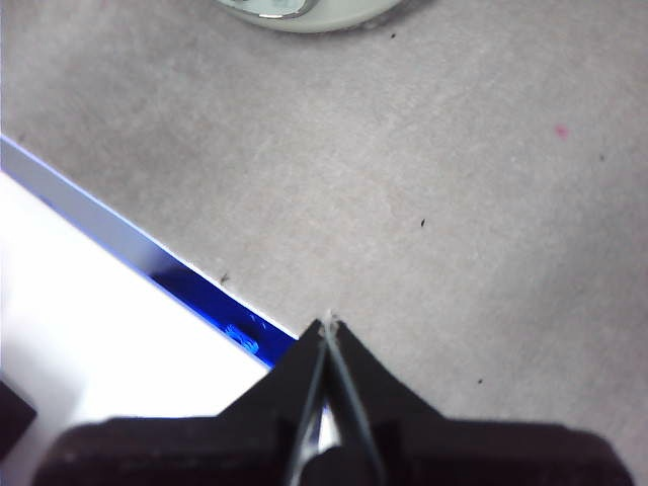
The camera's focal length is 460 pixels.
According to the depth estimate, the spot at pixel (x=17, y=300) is 363 mm from the camera.
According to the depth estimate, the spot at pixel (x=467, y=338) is 333 mm from the camera.
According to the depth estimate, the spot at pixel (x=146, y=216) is 368 mm from the camera.
